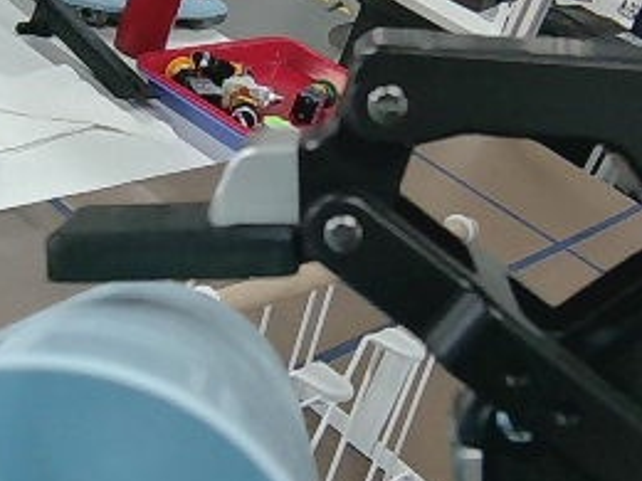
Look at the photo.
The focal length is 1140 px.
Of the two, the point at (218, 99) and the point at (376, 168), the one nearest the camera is the point at (376, 168).
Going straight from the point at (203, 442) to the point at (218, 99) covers 110.9 cm.
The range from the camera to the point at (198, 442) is 21.6 cm.
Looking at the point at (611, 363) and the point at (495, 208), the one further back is the point at (495, 208).
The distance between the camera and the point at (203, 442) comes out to 21.7 cm.
